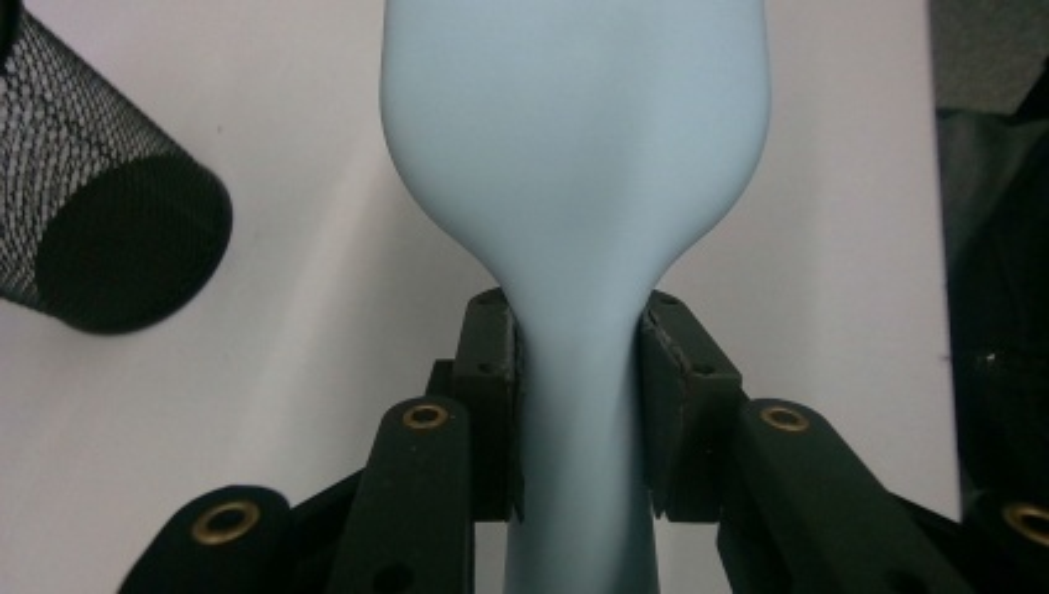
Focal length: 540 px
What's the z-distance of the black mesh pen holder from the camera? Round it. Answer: 7 inches
